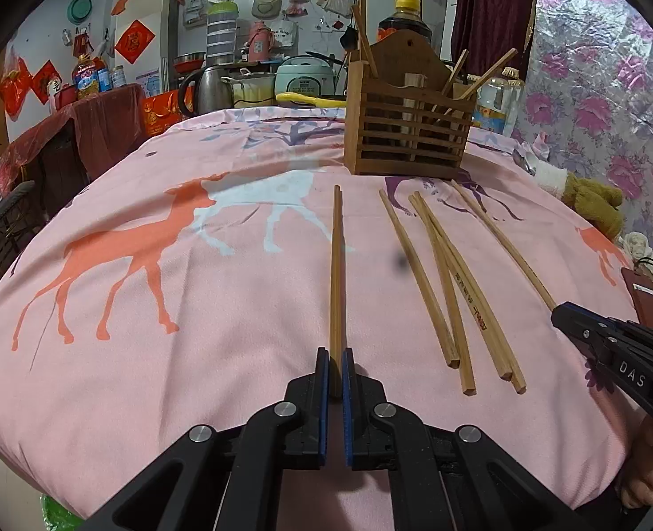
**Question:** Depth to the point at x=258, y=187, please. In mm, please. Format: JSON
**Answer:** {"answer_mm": 269}

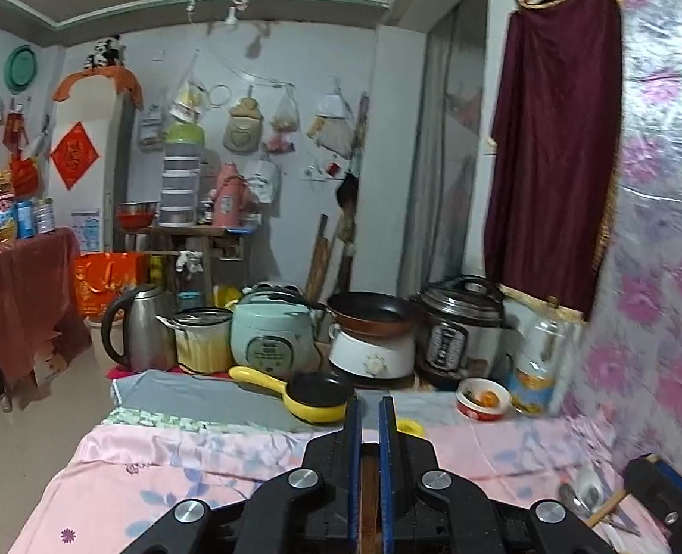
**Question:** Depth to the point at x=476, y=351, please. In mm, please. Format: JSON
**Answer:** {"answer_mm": 915}

